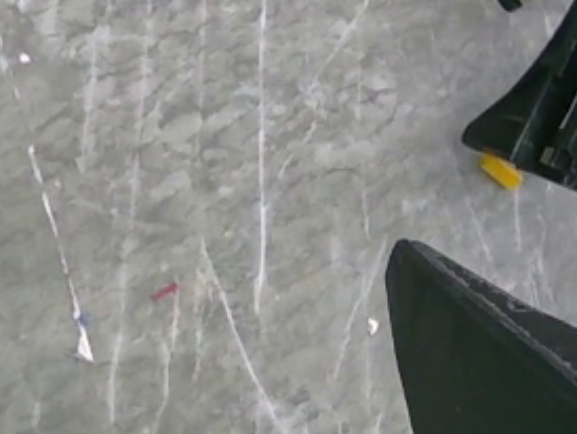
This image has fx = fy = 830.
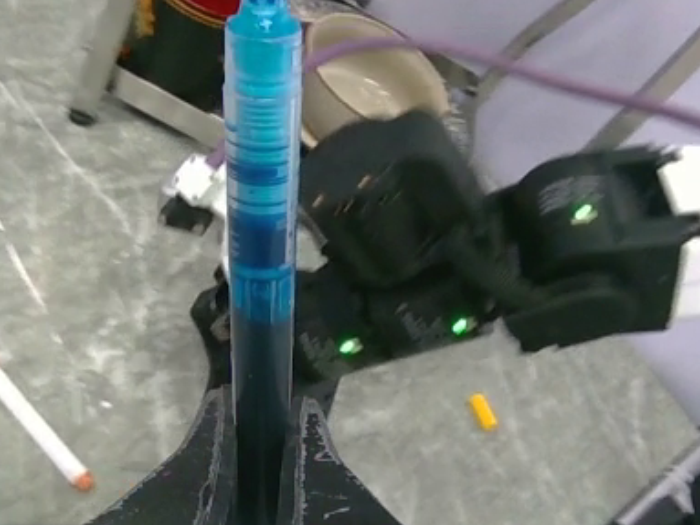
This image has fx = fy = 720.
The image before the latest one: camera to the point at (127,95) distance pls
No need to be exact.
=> I'd estimate 407 millimeters.
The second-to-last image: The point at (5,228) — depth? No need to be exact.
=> The point at (5,228) sits about 356 millimeters away.
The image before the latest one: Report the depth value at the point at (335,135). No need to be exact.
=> 493 millimeters.
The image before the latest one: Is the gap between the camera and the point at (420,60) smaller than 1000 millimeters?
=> yep
